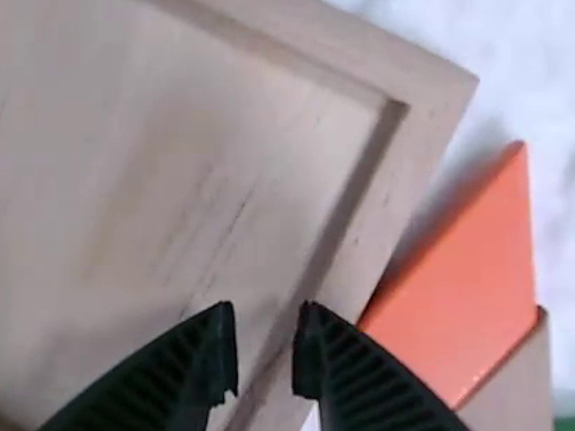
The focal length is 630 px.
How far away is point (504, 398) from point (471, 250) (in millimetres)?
33

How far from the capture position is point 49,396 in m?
0.152

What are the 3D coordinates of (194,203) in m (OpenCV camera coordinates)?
(-0.021, -0.003, 0.145)

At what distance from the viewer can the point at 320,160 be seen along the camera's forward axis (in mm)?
141

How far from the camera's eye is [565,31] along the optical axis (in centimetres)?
13.9

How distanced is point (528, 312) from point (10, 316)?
12.0 cm

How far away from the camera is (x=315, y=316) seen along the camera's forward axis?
122mm

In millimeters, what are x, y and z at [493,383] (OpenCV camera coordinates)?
(45, 36, 139)

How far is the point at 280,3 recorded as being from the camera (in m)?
0.136

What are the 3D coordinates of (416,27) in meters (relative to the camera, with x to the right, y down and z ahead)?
(0.028, -0.041, 0.141)

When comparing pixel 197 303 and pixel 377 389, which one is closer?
pixel 377 389

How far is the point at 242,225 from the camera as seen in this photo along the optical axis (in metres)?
0.144

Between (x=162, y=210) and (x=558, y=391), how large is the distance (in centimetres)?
10.0

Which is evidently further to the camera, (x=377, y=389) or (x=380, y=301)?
(x=380, y=301)

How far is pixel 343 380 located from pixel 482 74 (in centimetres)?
7.6

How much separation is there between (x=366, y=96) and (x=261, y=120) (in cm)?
2.3

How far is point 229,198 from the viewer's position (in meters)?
0.144

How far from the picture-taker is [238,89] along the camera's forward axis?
141 mm

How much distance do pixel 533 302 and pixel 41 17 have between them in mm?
126

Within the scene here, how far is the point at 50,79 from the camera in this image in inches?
5.68
